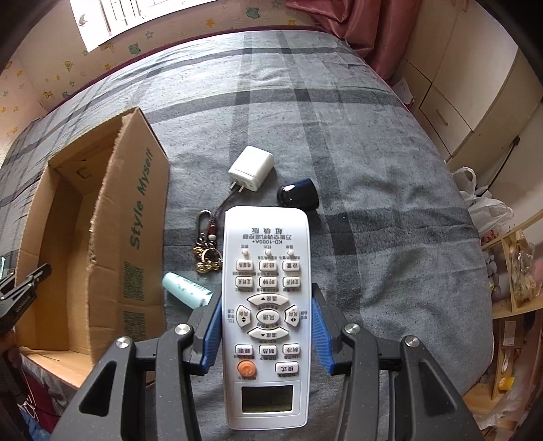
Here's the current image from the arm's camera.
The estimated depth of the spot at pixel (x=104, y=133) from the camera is 19.0 centimeters.
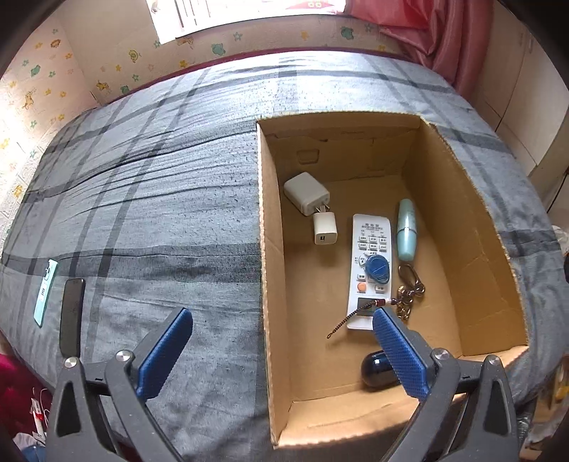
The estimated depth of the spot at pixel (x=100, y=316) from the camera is 24.6 centimeters.
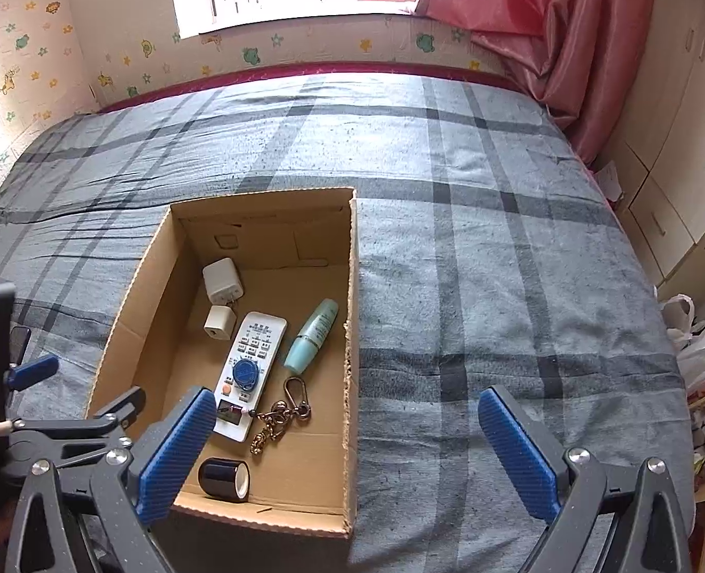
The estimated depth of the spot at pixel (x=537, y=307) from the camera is 34.9 centimeters.
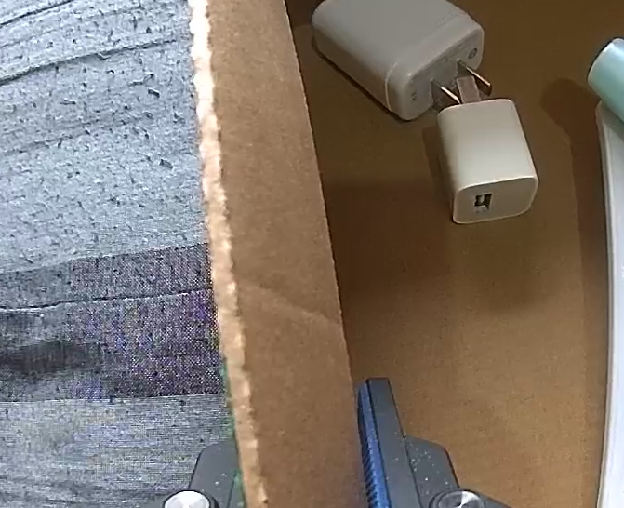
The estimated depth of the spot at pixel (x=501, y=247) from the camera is 18.0 centimeters.
